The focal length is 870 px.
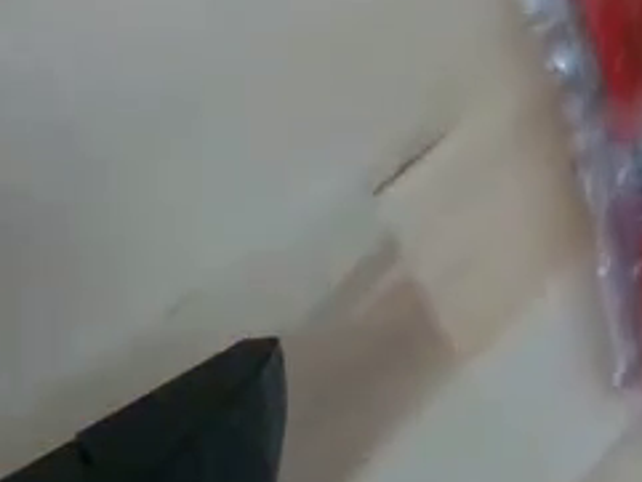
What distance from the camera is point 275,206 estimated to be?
13.7cm

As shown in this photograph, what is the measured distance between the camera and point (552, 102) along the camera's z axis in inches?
6.88

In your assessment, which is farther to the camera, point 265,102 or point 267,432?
point 265,102

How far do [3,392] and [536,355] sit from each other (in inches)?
4.09

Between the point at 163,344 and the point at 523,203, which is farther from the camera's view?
the point at 523,203

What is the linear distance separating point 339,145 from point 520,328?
0.058m

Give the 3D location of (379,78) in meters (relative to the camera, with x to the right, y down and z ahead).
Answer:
(0.010, -0.028, 0.148)

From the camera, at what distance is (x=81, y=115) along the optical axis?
0.119m

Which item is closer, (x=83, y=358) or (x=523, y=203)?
(x=83, y=358)

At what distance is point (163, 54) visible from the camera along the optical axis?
0.411 feet

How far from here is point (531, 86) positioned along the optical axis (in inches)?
6.72

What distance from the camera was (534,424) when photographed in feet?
0.575

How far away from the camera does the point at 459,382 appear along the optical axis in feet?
0.532

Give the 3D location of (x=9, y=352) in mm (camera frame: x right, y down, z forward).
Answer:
(-39, 14, 115)

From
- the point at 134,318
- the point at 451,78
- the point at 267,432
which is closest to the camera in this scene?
the point at 267,432

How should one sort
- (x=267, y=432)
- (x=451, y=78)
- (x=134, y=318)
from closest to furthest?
(x=267, y=432)
(x=134, y=318)
(x=451, y=78)

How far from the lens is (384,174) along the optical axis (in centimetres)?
14.9

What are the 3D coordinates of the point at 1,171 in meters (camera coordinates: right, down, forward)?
(-0.040, -0.009, 0.113)

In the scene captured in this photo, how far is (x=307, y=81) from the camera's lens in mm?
139

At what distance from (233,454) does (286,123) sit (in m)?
0.062

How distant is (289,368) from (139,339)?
0.085 feet

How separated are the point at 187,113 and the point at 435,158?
4.9 cm
